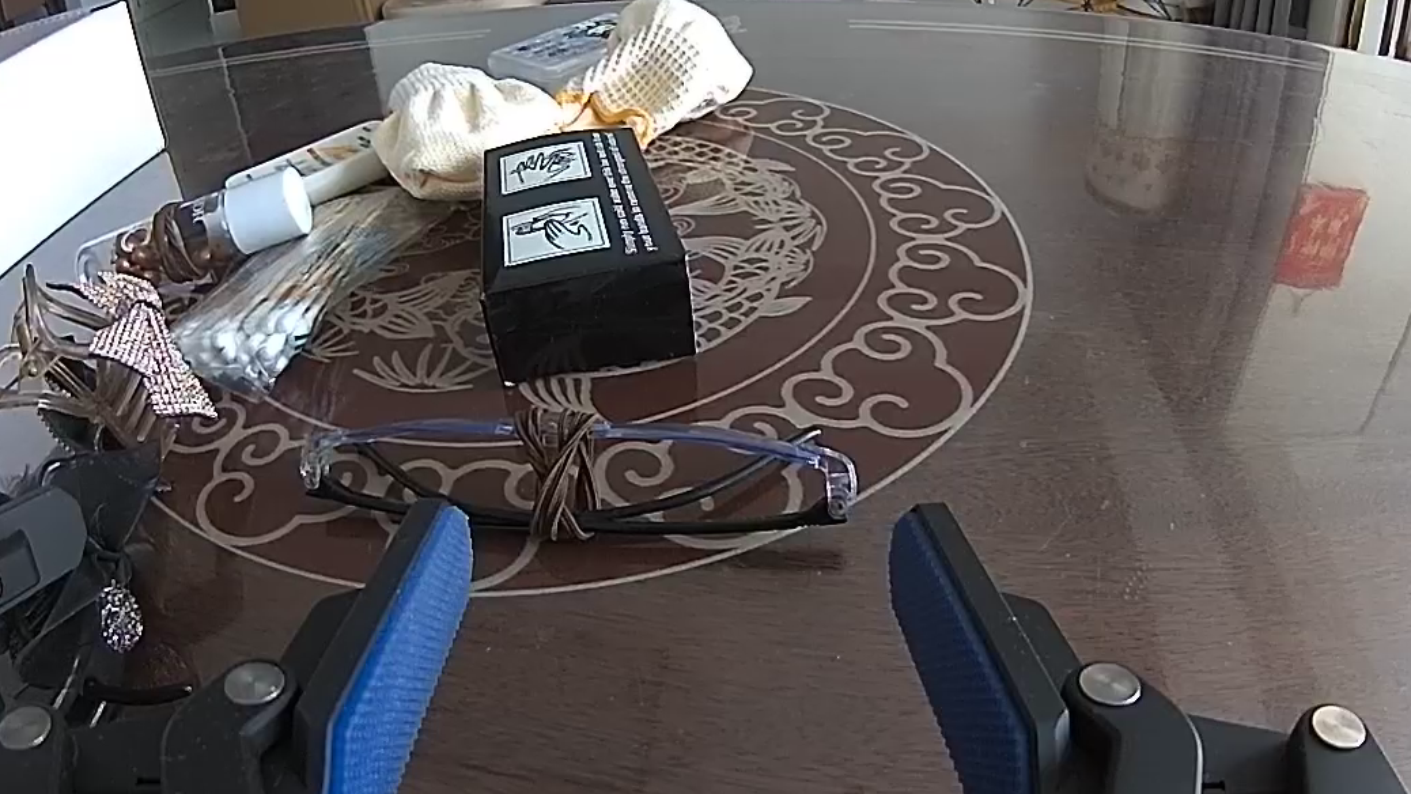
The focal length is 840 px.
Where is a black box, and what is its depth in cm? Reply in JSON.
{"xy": [587, 268], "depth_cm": 23.0}
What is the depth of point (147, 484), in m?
0.175
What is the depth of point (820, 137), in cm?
37.8
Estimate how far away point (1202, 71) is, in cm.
44.9
